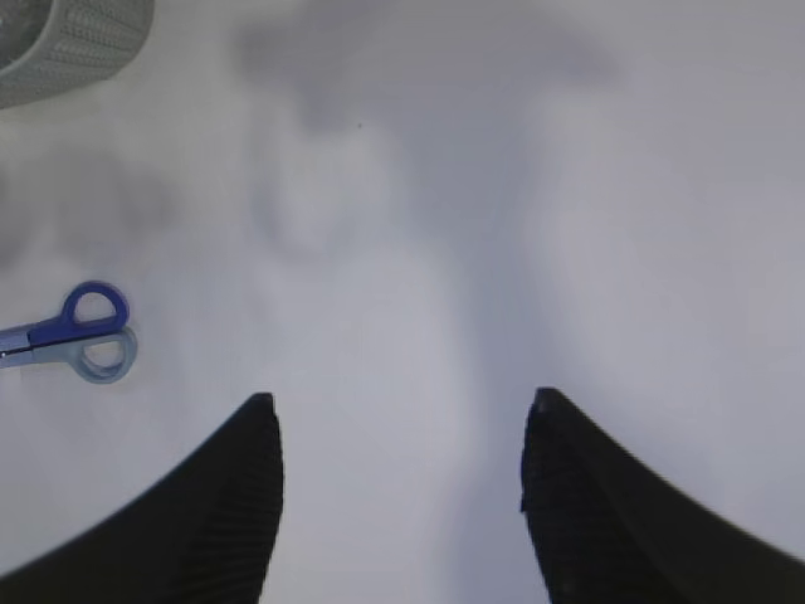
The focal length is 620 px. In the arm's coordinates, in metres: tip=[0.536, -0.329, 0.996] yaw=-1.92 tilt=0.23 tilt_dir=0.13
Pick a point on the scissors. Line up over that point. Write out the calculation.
Scissors: at (63, 339)
Where the gripper would land: (432, 243)
Error right in the picture ~ -0.190 m
Error up in the picture ~ -0.051 m
Picture right, in the arm's axes = (cos(yaw), sin(yaw)) = (cos(-1.92), sin(-1.92)) = (-0.342, -0.940)
Picture up, in the arm's axes = (-sin(yaw), cos(yaw)) = (0.940, -0.342)
Move = error right * picture right + error up * picture up = -0.190 * (-0.342, -0.940) + (-0.051) * (0.940, -0.342) = (0.017, 0.196) m
New position = tip + move = (0.536, -0.329) + (0.017, 0.196) = (0.553, -0.133) m
Distance to move = sqrt(0.017**2 + 0.196**2) = 0.197 m
Lined up before moving (within 0.02 m)? 0.197 >= 0.02, so no
